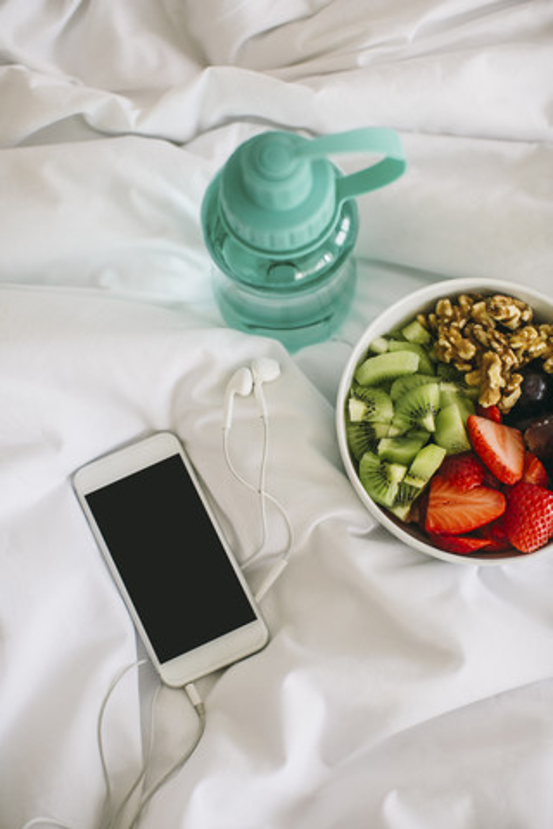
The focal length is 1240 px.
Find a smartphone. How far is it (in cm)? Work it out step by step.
Pixel: (170, 558)
Opposite edges: (118, 449), (220, 667)
Size in pixels = √((220 - 118)² + (667 - 449)²) = 241 px
Real size ≈ 13.8 cm
Distance from the camera = focal length · real size / size in pixels = 1240 · 13.8 / 241 = 71.0 cm
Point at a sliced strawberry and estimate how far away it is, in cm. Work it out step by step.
Pixel: (460, 508)
Opposite edges: (427, 510), (503, 505)
Size in pixels = √((503 - 427)² + (510 - 505)²) = 76 px
Real size ≈ 4.0 cm
Distance from the camera = focal length · real size / size in pixels = 1240 · 4.0 / 76 = 65.3 cm
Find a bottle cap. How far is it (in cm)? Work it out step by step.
Pixel: (299, 183)
Opposite edges: (222, 213), (400, 145)
Size in pixels = √((400 - 222)² + (213 - 145)²) = 191 px
Real size ≈ 9.3 cm
Distance from the camera = focal length · real size / size in pixels = 1240 · 9.3 / 191 = 60.4 cm
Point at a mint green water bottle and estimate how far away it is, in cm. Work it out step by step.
Pixel: (291, 230)
Opposite edges: (251, 332), (329, 135)
Size in pixels = √((329 - 251)² + (332 - 135)²) = 212 px
Real size ≈ 10.8 cm
Distance from the camera = focal length · real size / size in pixels = 1240 · 10.8 / 212 = 63.2 cm
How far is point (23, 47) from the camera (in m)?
0.75
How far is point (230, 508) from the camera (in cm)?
71.0
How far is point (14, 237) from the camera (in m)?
0.71
